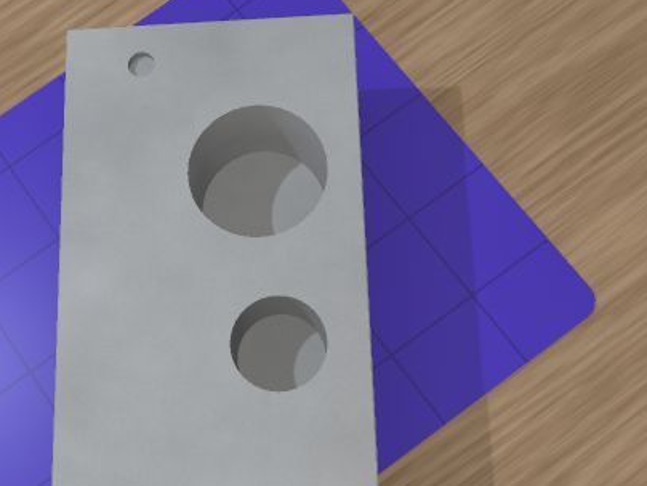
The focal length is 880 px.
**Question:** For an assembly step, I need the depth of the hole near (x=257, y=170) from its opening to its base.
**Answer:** Roughly 1.7 in

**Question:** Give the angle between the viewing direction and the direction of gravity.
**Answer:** Roughly 17°

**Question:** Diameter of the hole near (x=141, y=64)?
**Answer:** Roughly 0.4 in

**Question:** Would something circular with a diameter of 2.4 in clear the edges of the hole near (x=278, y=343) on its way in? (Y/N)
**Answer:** N

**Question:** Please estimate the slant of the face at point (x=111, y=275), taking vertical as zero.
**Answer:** Roughly 90°

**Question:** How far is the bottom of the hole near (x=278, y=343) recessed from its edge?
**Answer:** Roughly 1.2 in

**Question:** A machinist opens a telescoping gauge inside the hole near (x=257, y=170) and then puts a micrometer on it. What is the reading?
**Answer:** Roughly 1.9 in

